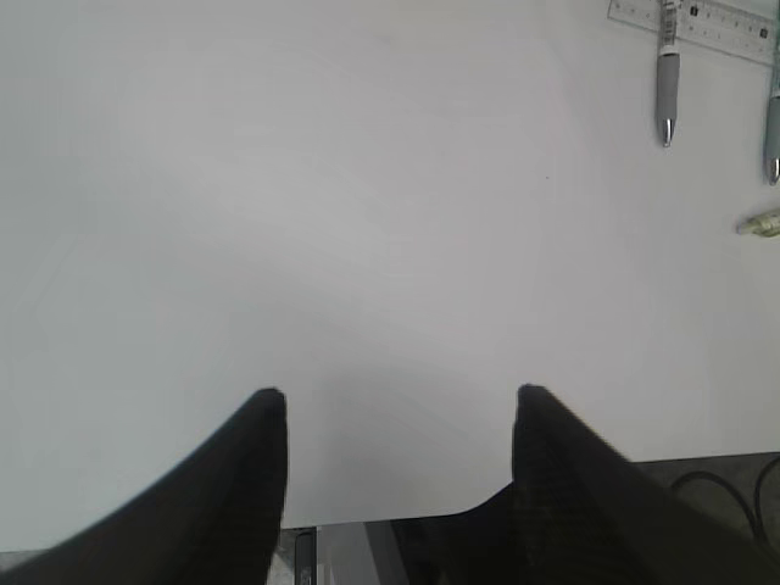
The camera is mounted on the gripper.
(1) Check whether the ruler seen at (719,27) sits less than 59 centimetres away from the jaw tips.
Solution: yes
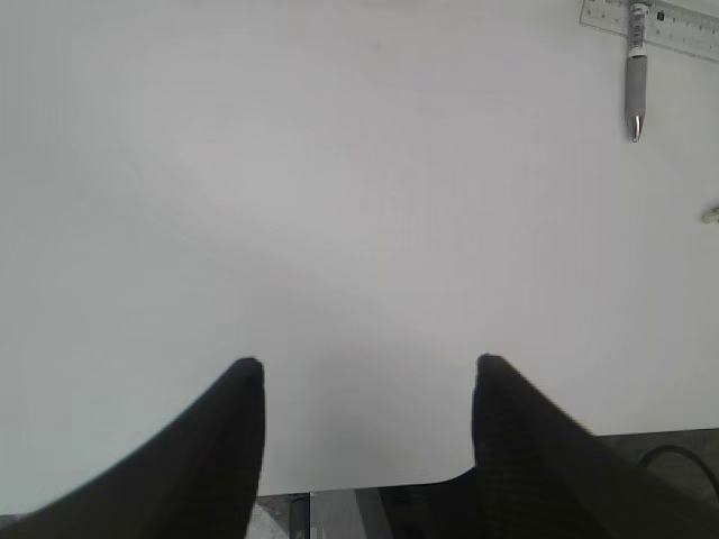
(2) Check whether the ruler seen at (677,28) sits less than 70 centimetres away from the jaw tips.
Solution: yes
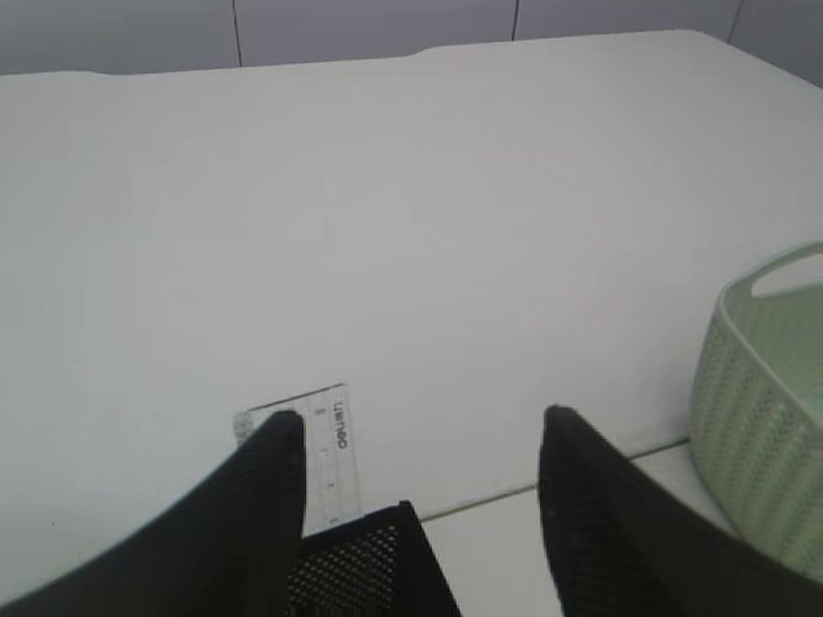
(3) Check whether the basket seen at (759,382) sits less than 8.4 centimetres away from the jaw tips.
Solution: no
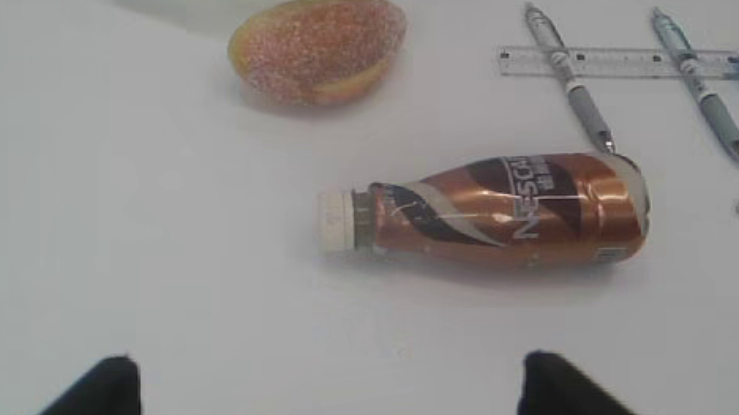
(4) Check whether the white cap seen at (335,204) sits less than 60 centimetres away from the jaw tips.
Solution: yes
